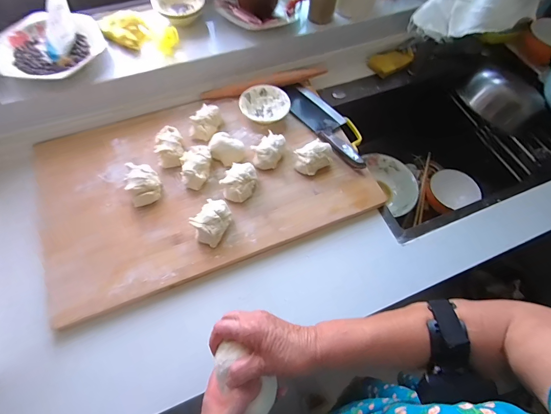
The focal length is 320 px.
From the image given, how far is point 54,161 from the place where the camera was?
68.7cm

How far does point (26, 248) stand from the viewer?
25.74 inches

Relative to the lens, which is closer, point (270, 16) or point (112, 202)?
point (112, 202)

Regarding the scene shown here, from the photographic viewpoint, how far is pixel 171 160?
25.34 inches

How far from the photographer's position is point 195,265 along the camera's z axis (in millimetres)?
574

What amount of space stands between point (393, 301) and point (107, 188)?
61.6 cm

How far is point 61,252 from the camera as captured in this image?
55.0 cm

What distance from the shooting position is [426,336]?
32.3 centimetres

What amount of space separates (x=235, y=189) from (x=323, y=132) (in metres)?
0.25

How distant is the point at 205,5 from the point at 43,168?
0.50 m

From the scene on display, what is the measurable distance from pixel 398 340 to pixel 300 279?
1.191 ft

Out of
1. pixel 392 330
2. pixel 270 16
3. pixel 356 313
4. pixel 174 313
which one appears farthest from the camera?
pixel 270 16

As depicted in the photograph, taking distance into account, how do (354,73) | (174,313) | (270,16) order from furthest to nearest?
(354,73)
(270,16)
(174,313)

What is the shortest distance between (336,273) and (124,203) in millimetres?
449

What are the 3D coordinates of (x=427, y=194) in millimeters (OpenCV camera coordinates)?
(425, -34, 886)

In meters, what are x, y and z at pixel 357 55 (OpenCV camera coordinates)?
(0.219, -0.402, 0.857)

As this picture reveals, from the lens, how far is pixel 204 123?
2.244 ft

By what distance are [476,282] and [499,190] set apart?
0.48m

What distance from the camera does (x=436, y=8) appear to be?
24.49 inches

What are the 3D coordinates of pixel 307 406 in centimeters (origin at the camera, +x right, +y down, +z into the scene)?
(12.2, 76.8, 120.7)

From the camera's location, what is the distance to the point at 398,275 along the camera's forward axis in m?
0.64

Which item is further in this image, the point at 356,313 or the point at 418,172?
the point at 418,172

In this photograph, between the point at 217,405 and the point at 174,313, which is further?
the point at 174,313
